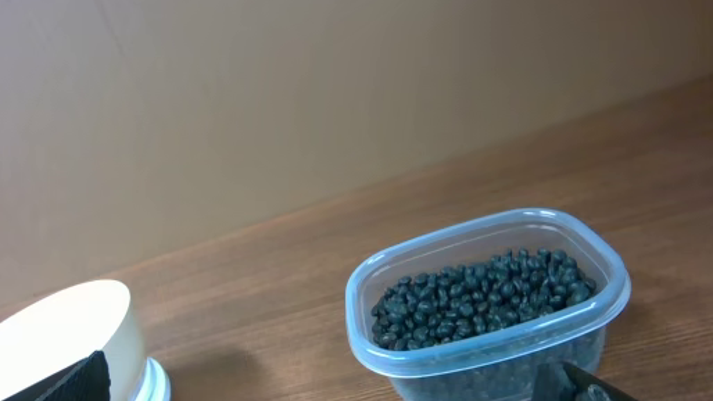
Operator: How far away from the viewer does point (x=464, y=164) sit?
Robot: 23.4 in
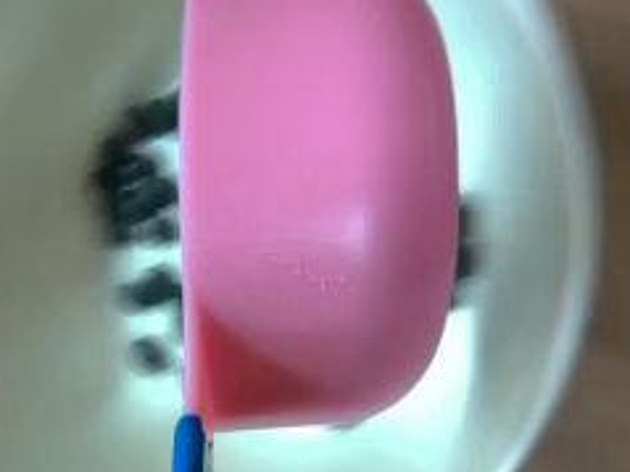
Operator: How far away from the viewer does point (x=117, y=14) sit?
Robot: 8.9 in
